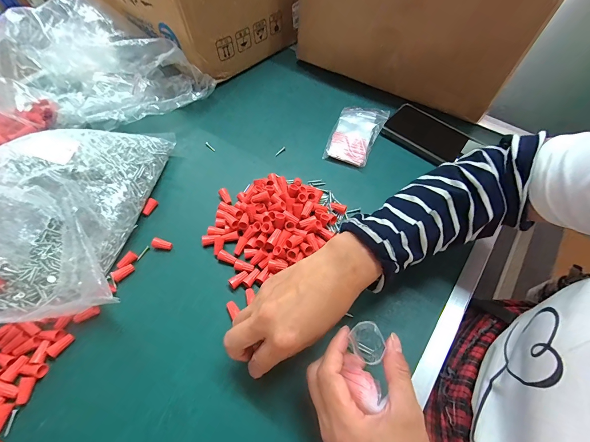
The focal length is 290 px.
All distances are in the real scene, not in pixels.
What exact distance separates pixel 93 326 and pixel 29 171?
178 millimetres

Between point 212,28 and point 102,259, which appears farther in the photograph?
point 212,28

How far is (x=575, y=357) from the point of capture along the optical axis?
197 millimetres

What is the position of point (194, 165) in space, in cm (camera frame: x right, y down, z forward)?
(-14.8, -8.2, 43.3)

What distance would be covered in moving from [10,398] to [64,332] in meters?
0.06

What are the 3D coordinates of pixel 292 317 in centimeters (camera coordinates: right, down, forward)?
(-0.2, 7.7, 22.9)

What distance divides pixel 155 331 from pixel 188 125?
0.32 meters

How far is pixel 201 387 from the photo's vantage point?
0.28 metres

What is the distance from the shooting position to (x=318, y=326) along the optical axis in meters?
0.23

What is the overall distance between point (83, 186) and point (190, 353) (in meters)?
0.22

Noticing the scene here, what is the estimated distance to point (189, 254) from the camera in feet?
1.16

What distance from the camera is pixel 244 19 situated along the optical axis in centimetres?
47.6

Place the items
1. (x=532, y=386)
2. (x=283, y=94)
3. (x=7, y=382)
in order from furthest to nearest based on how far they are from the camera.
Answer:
(x=283, y=94)
(x=7, y=382)
(x=532, y=386)

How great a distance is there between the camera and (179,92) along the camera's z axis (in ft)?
1.59

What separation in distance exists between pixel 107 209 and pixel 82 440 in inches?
8.83

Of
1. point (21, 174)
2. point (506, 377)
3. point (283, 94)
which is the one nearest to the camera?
point (506, 377)

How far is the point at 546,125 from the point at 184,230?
8.911 ft

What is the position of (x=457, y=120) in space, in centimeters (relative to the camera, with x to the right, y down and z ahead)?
(26.3, -16.3, 46.0)

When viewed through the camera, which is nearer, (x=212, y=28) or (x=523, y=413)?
(x=523, y=413)

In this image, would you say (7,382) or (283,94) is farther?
(283,94)

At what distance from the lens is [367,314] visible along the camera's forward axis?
1.036 ft

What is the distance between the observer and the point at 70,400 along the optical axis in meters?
0.28

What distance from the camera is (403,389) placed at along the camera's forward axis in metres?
0.22
